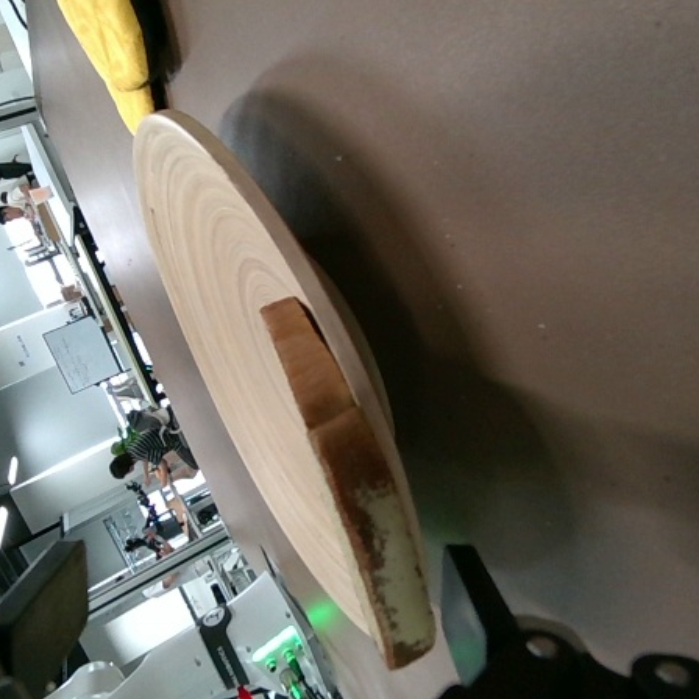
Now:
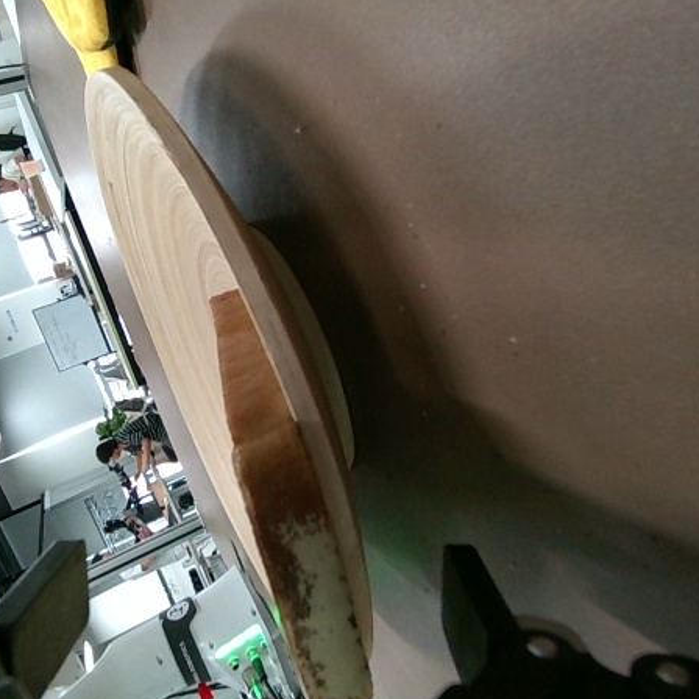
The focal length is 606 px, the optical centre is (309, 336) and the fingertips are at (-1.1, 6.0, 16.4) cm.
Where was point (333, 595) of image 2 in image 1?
[402, 548]
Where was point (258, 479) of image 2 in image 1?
[334, 454]
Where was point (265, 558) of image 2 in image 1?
[345, 519]
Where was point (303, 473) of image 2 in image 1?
[371, 447]
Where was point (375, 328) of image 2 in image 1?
[414, 326]
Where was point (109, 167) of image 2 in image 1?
[152, 195]
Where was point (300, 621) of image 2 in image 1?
[376, 571]
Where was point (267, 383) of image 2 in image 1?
[329, 376]
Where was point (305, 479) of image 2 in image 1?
[372, 452]
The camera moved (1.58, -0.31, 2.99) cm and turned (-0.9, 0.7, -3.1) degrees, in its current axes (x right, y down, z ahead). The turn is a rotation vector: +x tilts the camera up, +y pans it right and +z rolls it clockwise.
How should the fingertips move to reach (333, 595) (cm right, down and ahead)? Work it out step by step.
Same point in image 1: (402, 548)
Lens distortion: small
Corrected for the turn = (402, 548) rotated by (0.9, -0.7, 3.1) degrees = (383, 542)
Parallax in y = 542 - 595 = -53 px
Pixels from centre = 542 - 336 = 206 px
Depth = (focal length * move down - pixels from centre * move ahead) / parallax = (606 * (-0.31) - 206 * 2.99) / (-53) = (-187.86 - 615.94) / (-53) = -803.8 / (-53) = 15.2 cm
Right of the camera = (x - centre x) * depth / focal length = (333 - 309) * 15.2 / 606 = 0.6 cm
Down from the camera = (y - centre y) * depth / focal length = (595 - 336) * 15.2 / 606 = 6.5 cm
Offset = (right, down, depth) - fingertips = (0.6, 6.5, 15.2) - (-1.1, 6.0, 16.4) = (1.7, 0.5, -1.2) cm
Between the fingers? yes
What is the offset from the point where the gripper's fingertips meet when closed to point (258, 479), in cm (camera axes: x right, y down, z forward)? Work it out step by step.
Same point in image 1: (334, 454)
Lens distortion: small
Corrected for the turn = (334, 454) rotated by (0.9, -0.7, 3.1) degrees = (320, 445)
Parallax in x = 320 - 258 = 62 px
Pixels from centre = 320 - 309 = 11 px
Depth = (focal length * move right - pixels from centre * move ahead) / parallax = (606 * 1.58 - 11 * 2.99) / 62 = (957.48 - 32.89) / 62 = 924.59 / 62 = 14.9 cm
Right of the camera = (x - centre x) * depth / focal length = (258 - 309) * 14.9 / 606 = -1.3 cm
Down from the camera = (y - centre y) * depth / focal length = (479 - 336) * 14.9 / 606 = 3.5 cm
Offset = (right, down, depth) - fingertips = (-1.3, 3.5, 14.9) - (-1.1, 6.0, 16.4) = (-0.2, -2.5, -1.5) cm
Between the fingers? no
